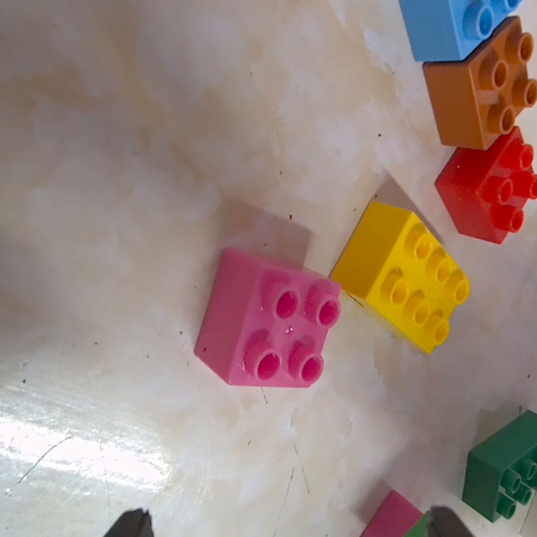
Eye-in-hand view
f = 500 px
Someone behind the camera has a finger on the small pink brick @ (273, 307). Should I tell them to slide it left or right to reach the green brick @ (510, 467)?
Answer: right
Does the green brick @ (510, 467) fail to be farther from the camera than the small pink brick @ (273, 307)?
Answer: no
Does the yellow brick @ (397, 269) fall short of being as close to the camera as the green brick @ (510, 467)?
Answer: no
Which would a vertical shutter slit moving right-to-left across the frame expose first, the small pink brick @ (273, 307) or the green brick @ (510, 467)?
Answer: the green brick
